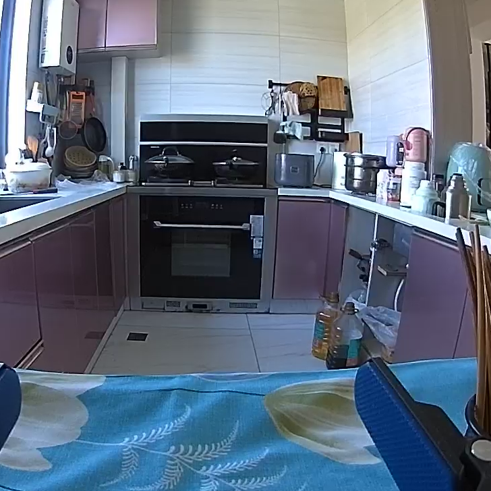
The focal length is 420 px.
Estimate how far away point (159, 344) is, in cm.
211.0
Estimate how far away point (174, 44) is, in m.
2.749
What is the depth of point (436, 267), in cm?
117.2
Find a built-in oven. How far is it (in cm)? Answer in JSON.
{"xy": [201, 250], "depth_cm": 248.6}
